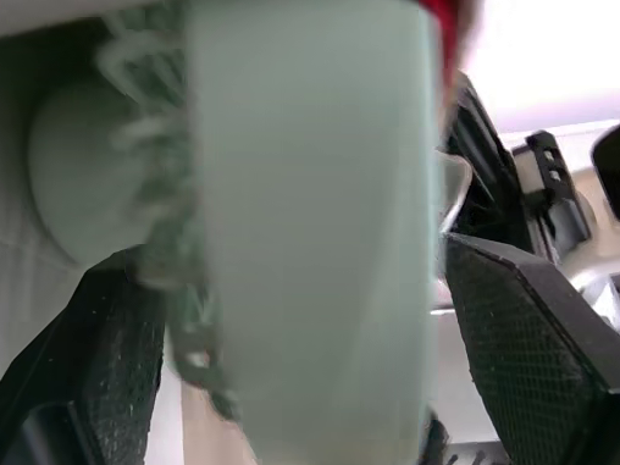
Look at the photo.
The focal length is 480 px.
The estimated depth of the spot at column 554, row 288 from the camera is seven centimetres.
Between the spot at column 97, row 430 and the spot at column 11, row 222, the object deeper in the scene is the spot at column 11, row 222.
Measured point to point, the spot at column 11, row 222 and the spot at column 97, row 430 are five centimetres apart.
